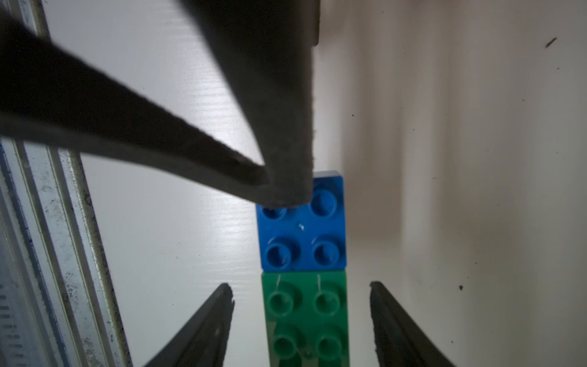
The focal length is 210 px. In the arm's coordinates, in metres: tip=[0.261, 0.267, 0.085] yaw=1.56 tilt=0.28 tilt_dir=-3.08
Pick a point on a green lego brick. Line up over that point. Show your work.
Green lego brick: pixel (304, 297)
Spot straight below the gripper: (297, 298)
Gap right in the picture ≈ 0.003 m
Gap up in the picture ≈ 0.009 m
Picture right, in the arm's axes = (cos(yaw), sin(yaw)) = (cos(1.56), sin(1.56)) = (0.011, 1.000)
Picture up, in the arm's axes = (-sin(yaw), cos(yaw)) = (-1.000, 0.011)
Move = gap right × picture right + gap up × picture up = 0.003 × (0.011, 1.000) + 0.009 × (-1.000, 0.011) = (-0.009, 0.003) m
New position = tip + move = (0.261, 0.267) + (-0.009, 0.003) = (0.252, 0.270) m
Length of the move = √((-0.009)² + 0.003²) = 0.009 m
Lined up to begin with (within 0.02 m)? 0.009 < 0.02, so yes
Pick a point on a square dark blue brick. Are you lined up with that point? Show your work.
Square dark blue brick: pixel (302, 236)
Spot straight below the gripper: (297, 298)
Gap right in the picture ≈ 0.002 m
Gap up in the picture ≈ 0.033 m
Picture right, in the arm's axes = (cos(yaw), sin(yaw)) = (cos(1.56), sin(1.56)) = (0.011, 1.000)
Picture up, in the arm's axes = (-sin(yaw), cos(yaw)) = (-1.000, 0.011)
Move = gap right × picture right + gap up × picture up = 0.002 × (0.011, 1.000) + 0.033 × (-1.000, 0.011) = (-0.033, 0.002) m
New position = tip + move = (0.261, 0.267) + (-0.033, 0.002) = (0.228, 0.269) m
Length of the move = √((-0.033)² + 0.002²) = 0.033 m
Lined up (within 0.02 m)? 0.033 ≥ 0.02, so no
